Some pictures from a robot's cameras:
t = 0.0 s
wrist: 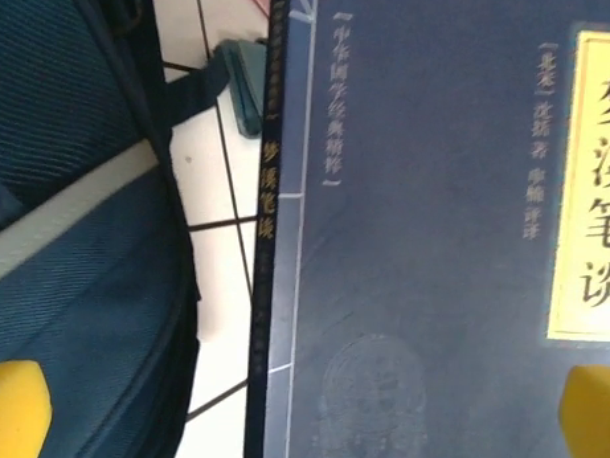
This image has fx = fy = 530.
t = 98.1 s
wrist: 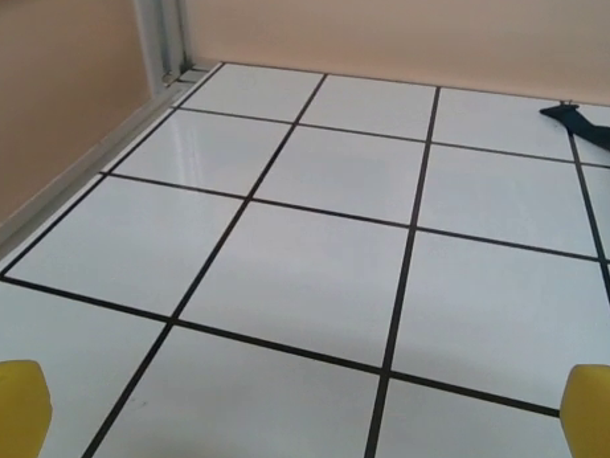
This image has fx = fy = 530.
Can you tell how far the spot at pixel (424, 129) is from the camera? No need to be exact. 15 in
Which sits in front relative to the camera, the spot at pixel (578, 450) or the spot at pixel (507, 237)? the spot at pixel (578, 450)
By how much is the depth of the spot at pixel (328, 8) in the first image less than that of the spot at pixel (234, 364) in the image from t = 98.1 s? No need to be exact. 3 in
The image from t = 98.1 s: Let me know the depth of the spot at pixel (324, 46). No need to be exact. 19 in
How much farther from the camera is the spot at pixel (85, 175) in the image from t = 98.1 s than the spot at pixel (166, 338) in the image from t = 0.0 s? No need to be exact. 6 in
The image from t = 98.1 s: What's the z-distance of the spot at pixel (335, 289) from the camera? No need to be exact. 10 in
